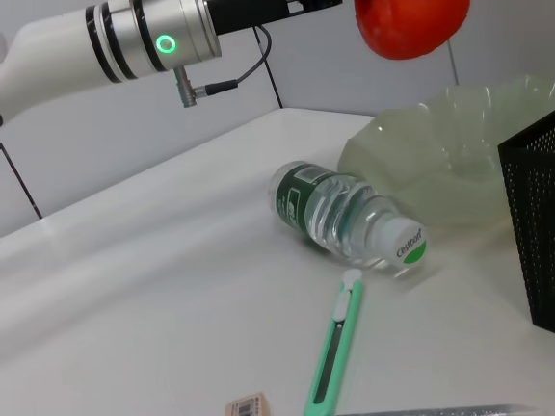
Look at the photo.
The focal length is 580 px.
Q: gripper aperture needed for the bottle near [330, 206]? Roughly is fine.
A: Approximately 6cm
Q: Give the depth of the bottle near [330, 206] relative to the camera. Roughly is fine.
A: Approximately 44cm
